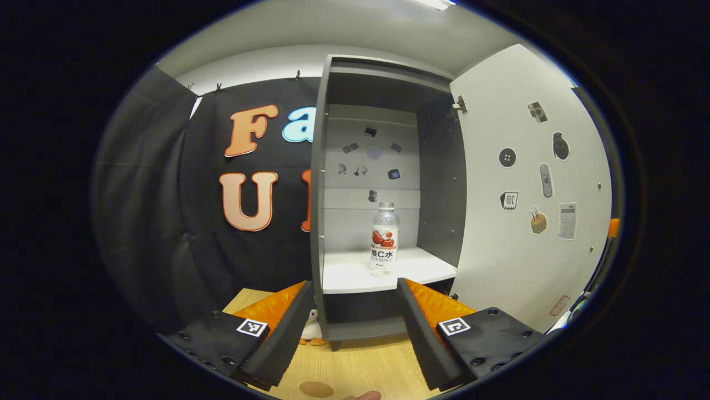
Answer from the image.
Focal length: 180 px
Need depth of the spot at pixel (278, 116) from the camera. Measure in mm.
The camera is separated from the spot at pixel (278, 116) by 742 mm.
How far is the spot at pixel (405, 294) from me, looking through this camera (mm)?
Relative to the camera, the spot at pixel (405, 294) sits at a depth of 115 mm.
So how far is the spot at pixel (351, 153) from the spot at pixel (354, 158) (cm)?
The spot at pixel (351, 153) and the spot at pixel (354, 158) sit about 2.1 cm from each other.
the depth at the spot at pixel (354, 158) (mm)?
Looking through the camera, the spot at pixel (354, 158) is about 613 mm away.
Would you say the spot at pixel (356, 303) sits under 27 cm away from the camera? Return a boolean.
False
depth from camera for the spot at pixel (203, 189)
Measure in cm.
The camera sees the spot at pixel (203, 189) at a depth of 66.0 cm.
